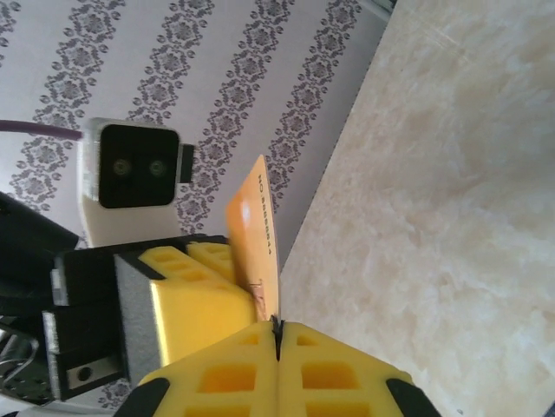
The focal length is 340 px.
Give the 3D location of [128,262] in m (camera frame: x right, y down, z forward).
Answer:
(-0.061, 0.021, 0.140)

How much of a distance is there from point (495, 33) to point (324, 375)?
45.2cm

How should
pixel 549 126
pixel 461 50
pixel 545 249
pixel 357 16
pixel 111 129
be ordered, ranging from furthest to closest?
1. pixel 357 16
2. pixel 461 50
3. pixel 549 126
4. pixel 545 249
5. pixel 111 129

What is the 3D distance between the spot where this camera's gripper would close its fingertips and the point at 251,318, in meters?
0.03

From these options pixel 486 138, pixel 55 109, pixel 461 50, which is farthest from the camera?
pixel 55 109

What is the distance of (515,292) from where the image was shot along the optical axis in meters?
0.26

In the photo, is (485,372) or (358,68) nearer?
(485,372)

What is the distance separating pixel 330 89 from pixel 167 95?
12.98 inches

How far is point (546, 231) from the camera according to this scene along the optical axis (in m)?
0.26

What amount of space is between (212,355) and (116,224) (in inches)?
5.06

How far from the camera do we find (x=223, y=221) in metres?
0.70

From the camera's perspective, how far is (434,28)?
19.37 inches

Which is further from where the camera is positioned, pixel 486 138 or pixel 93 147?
pixel 486 138

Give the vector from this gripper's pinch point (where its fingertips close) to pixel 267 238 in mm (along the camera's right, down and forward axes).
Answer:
(-4, -27, 19)

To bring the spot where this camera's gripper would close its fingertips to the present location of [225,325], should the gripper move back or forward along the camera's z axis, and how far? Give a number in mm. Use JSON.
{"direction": "forward", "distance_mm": 28}

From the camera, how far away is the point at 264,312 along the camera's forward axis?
0.12 m

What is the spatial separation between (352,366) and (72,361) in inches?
5.64

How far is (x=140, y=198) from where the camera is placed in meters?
0.18

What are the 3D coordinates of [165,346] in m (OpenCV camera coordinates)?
(-0.040, 0.048, 0.121)

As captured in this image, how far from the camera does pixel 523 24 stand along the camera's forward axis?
34.8 centimetres

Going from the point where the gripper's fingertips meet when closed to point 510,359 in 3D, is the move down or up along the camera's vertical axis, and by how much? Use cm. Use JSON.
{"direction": "down", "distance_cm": 7.3}

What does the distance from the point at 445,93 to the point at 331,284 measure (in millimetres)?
297

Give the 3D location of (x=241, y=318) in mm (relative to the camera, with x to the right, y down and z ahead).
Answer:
(-13, 38, 121)

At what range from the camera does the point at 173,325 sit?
0.397ft

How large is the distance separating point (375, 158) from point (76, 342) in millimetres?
458

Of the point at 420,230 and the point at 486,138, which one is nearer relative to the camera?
the point at 486,138

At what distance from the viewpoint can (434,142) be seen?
40.9 centimetres
